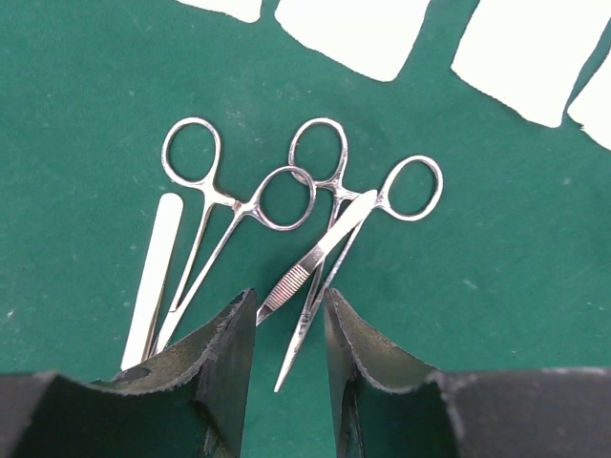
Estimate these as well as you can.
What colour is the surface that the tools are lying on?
The surface is dark green.
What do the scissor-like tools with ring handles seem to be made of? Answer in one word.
Metal
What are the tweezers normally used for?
Gripping small things.
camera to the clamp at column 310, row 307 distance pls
16.9 cm
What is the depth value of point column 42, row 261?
16.1 cm
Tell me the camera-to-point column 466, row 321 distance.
17.4 cm
